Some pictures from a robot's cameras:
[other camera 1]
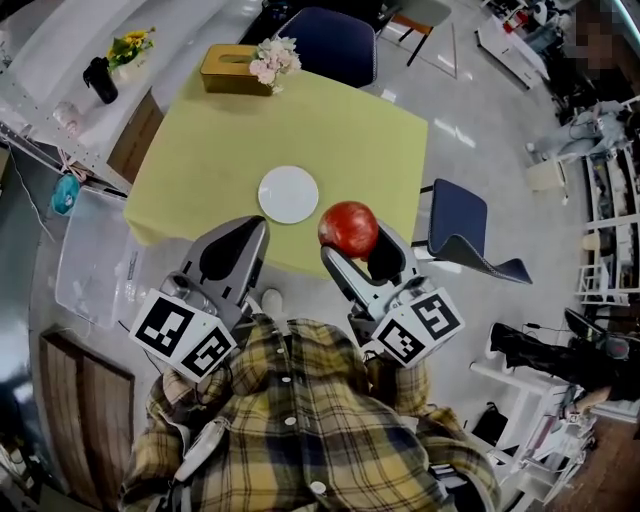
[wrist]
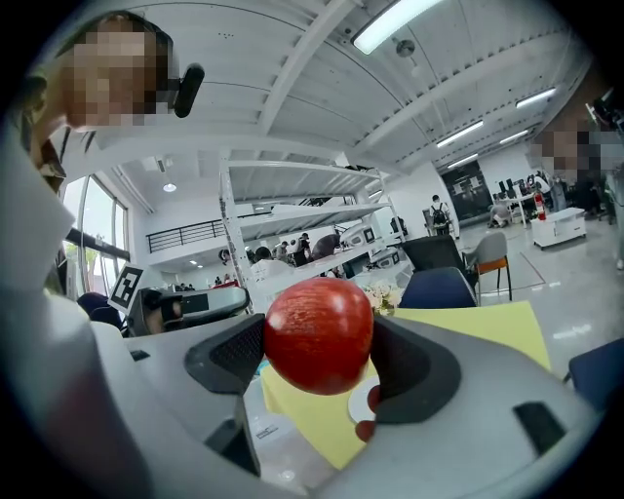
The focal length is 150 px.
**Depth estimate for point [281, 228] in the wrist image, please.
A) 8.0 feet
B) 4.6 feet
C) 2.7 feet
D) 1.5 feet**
B

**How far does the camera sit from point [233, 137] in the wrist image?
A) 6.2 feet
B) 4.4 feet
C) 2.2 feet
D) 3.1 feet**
B

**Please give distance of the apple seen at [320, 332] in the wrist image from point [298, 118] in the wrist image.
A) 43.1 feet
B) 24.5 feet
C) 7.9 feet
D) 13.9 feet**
C

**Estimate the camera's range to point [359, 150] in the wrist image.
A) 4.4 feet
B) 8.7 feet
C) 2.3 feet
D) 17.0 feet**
B

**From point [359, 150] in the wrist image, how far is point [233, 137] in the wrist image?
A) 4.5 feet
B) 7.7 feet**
B

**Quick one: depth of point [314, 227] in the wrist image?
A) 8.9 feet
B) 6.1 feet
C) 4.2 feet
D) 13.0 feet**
B

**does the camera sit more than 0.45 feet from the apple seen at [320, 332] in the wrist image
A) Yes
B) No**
B

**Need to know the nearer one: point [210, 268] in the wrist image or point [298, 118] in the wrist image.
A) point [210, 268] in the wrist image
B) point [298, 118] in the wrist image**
B

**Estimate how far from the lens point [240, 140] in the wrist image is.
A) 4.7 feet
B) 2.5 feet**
A

